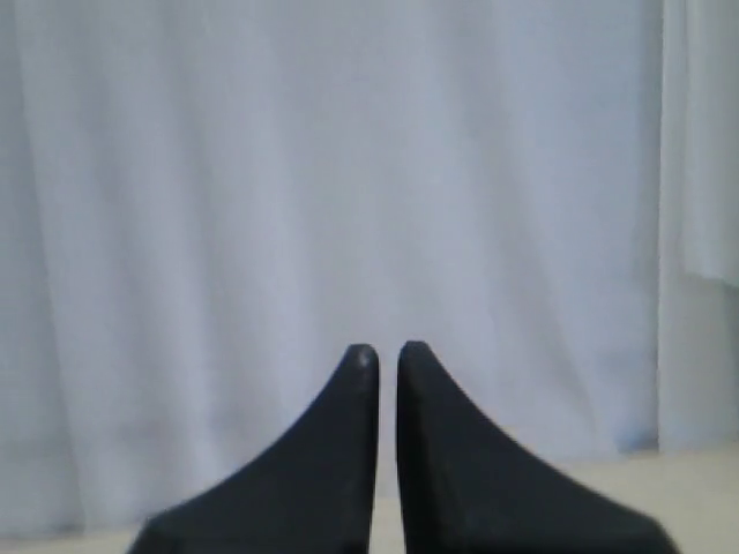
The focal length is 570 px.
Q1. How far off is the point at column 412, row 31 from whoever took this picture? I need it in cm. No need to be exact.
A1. approximately 64 cm

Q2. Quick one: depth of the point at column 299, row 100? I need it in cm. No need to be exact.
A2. approximately 65 cm

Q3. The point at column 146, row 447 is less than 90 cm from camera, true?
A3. yep

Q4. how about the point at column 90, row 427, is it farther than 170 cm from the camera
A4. nope

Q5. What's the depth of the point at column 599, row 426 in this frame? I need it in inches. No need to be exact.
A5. approximately 28 in

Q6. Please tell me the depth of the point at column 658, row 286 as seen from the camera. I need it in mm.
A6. approximately 696 mm

